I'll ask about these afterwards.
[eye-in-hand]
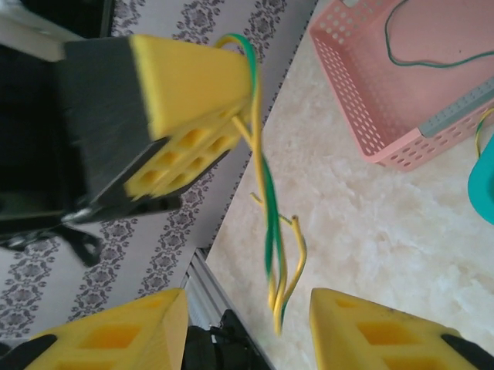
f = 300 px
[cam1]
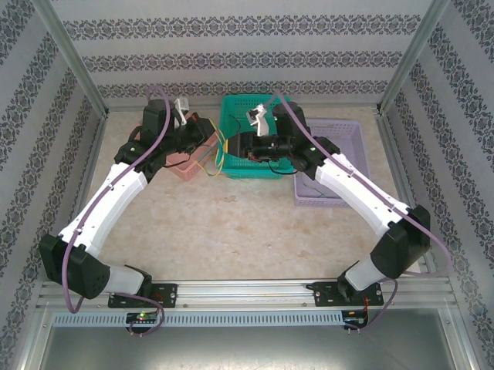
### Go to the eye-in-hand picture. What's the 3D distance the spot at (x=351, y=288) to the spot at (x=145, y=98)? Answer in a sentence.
Measured point to point, the spot at (x=351, y=288) and the spot at (x=145, y=98) are 38.9 cm apart.

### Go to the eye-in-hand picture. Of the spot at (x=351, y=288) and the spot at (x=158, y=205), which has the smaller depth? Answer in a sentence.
Comparing how far the spot at (x=351, y=288) and the spot at (x=158, y=205) are from the camera, the nearer is the spot at (x=158, y=205).

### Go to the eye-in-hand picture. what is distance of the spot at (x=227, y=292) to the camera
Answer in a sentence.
From the lens, the spot at (x=227, y=292) is about 62.5 cm away.

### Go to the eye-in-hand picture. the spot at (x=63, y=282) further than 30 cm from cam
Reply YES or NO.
YES

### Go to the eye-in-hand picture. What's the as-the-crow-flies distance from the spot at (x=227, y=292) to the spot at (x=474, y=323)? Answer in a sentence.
Going straight from the spot at (x=227, y=292) to the spot at (x=474, y=323) covers 43.3 cm.

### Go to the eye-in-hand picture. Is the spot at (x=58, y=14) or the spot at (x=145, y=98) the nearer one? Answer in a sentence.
Of the spot at (x=58, y=14) and the spot at (x=145, y=98), the lower depth value goes to the spot at (x=145, y=98).

